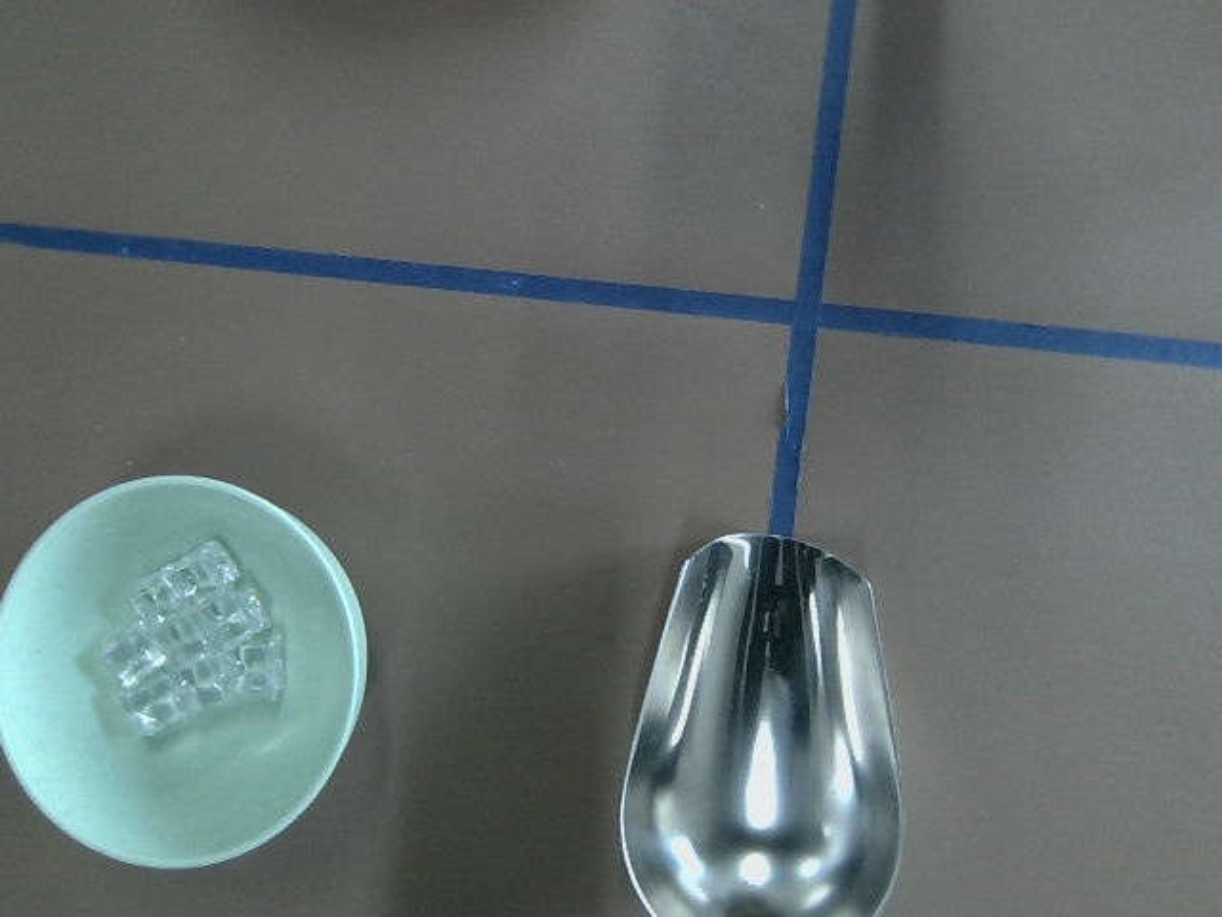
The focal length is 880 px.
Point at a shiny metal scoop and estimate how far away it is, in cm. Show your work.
Pixel: (760, 784)
Endpoints: (638, 725), (890, 725)
Size in the image = 890 − 638 = 252 px
Physical size ≈ 9.3 cm
Depth = focal length × physical size / size in the image = 880 × 9.3 / 252 = 32.5 cm
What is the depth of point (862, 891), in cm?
30.9
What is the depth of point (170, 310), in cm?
37.3
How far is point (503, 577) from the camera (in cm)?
35.8
